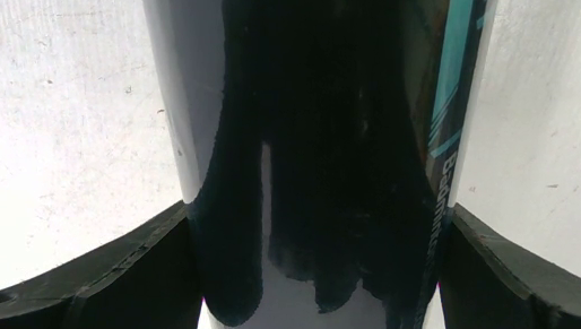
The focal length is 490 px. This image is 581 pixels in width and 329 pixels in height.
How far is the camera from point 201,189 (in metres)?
0.11

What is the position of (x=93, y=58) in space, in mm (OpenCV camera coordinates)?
(-71, -39, 183)

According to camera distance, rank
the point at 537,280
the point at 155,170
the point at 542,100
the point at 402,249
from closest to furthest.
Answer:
the point at 537,280 → the point at 402,249 → the point at 542,100 → the point at 155,170

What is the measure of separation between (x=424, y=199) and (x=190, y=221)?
0.06m

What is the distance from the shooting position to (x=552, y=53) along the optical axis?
0.538 feet

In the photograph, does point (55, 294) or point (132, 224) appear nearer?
point (55, 294)

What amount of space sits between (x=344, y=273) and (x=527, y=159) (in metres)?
0.12

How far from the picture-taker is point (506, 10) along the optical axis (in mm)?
158

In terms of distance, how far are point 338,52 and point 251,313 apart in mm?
68

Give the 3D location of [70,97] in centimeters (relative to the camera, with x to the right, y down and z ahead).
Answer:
(-8.3, -2.5, 19.3)

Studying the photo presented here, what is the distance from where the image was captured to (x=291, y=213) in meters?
0.10

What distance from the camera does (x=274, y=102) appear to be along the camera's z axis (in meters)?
0.09

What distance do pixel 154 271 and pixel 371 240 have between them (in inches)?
1.73

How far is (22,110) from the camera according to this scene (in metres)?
0.20

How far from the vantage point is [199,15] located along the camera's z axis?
87 millimetres

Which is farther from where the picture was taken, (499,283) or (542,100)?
(542,100)

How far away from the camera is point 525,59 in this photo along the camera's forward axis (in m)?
0.17

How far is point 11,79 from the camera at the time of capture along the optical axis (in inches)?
7.53

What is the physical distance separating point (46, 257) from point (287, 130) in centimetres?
19.5

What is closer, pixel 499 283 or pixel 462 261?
pixel 499 283

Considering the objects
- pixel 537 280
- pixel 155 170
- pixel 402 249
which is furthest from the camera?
pixel 155 170

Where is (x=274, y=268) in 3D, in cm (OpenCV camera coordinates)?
(-0.3, 2.3, 11.0)

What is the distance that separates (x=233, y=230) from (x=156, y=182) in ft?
0.37
